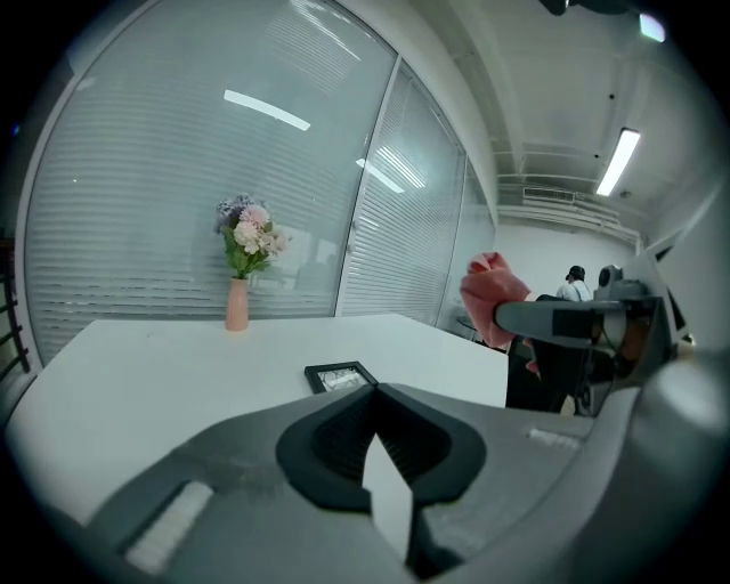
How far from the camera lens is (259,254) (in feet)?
1.067

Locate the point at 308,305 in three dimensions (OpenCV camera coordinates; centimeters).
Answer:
(-21.5, 4.1, 59.8)

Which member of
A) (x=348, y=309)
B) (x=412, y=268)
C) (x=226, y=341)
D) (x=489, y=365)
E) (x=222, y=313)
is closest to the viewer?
(x=226, y=341)

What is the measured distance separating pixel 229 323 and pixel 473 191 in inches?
89.58

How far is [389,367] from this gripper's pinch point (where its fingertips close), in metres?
0.290

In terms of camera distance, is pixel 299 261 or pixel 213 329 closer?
pixel 213 329

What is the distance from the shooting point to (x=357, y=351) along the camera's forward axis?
16.43 inches

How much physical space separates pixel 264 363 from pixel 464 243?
6.073 feet

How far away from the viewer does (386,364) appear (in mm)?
384

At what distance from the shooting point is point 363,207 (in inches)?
25.49

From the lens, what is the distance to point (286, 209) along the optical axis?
1.522 feet

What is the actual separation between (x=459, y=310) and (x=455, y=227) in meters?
1.009

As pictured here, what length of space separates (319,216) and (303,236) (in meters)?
0.092

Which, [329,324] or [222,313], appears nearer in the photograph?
[222,313]

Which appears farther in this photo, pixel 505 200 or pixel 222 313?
pixel 505 200

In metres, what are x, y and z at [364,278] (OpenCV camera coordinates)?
(-0.017, -0.066, 0.748)

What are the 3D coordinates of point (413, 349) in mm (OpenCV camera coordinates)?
(139, 172, 504)

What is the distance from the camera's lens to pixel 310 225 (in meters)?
0.532

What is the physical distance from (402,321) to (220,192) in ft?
2.728

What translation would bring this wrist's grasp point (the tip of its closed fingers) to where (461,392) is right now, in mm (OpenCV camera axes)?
(190, 158, 200)

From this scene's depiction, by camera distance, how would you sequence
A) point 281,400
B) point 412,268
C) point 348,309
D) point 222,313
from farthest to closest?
1. point 412,268
2. point 348,309
3. point 222,313
4. point 281,400

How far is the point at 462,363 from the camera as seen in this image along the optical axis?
1.501ft

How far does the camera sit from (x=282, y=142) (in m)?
0.383

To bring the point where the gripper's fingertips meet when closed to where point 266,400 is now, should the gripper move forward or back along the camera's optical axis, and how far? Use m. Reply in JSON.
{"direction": "forward", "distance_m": 0.088}

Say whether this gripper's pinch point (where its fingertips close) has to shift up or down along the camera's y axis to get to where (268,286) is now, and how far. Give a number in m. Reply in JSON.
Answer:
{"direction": "up", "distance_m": 0.075}

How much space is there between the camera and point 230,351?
27.5cm

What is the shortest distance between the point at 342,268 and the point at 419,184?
0.692 meters
